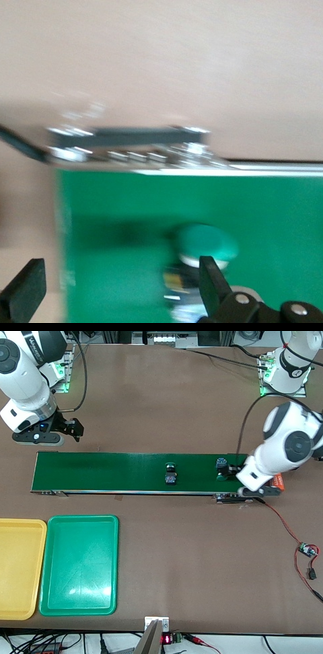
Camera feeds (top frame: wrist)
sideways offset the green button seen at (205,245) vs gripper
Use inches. right: 2.5in
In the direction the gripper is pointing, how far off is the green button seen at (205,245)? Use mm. 43mm
